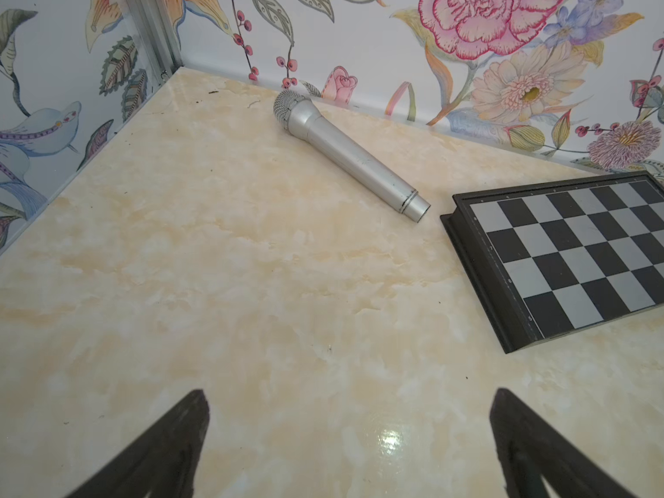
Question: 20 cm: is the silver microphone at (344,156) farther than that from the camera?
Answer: Yes

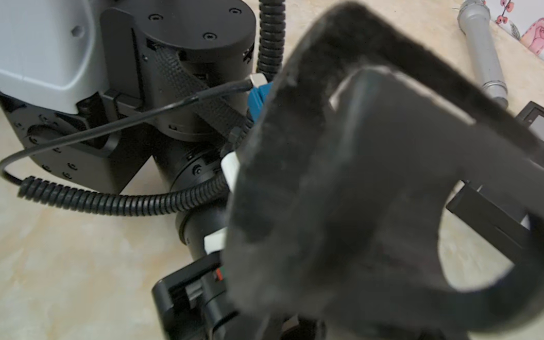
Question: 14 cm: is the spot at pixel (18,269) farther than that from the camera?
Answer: Yes

